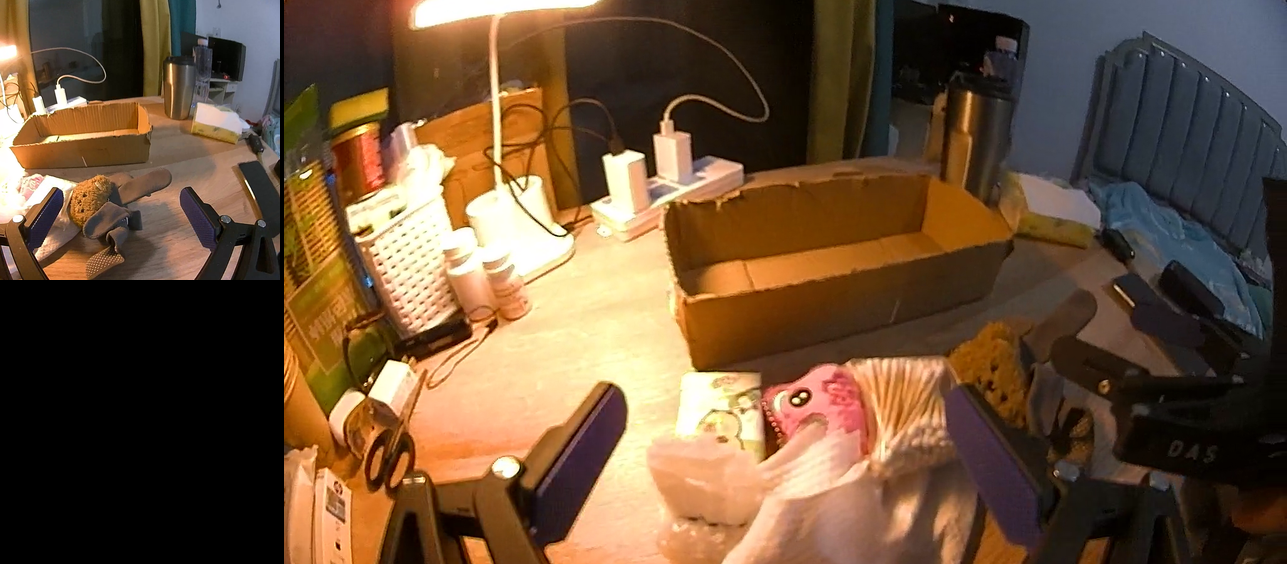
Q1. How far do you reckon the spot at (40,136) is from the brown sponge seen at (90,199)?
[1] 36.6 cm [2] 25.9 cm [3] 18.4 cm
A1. 2

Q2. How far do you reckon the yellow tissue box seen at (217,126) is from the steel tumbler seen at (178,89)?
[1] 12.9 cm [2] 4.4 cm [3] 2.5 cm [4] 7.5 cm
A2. 1

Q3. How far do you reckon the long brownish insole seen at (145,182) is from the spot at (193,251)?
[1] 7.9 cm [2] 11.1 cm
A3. 2

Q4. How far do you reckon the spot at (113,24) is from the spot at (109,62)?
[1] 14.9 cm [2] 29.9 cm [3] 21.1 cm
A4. 2

